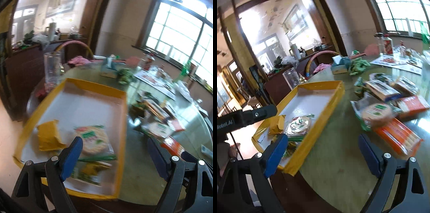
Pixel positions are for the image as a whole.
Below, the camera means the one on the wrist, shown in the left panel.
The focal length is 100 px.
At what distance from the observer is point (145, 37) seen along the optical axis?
127.5cm

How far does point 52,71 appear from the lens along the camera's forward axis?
37.7 centimetres

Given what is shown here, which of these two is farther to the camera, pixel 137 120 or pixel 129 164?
pixel 137 120

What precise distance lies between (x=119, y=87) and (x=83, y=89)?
18.2 centimetres

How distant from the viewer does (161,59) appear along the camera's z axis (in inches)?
51.37

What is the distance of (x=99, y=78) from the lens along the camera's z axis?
46.7cm

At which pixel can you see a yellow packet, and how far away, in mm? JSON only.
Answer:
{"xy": [48, 136], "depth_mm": 181}

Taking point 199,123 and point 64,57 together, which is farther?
point 64,57

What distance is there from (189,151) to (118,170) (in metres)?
0.327

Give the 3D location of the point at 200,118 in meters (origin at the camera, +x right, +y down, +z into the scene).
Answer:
(0.643, 0.071, 0.464)

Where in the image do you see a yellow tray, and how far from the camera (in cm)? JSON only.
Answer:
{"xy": [123, 118], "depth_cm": 27.7}

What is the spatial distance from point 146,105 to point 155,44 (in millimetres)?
1601

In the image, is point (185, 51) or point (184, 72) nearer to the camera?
point (184, 72)

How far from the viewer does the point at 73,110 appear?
0.274 m

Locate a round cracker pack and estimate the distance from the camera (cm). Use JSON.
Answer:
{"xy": [93, 139], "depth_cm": 20.7}

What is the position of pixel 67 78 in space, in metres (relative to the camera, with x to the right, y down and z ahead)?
(-0.133, -0.094, 0.320)

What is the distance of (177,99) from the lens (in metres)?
0.524

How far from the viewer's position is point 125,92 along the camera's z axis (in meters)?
0.319

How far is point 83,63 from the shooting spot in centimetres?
58.4

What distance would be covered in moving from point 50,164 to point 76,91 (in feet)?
0.953
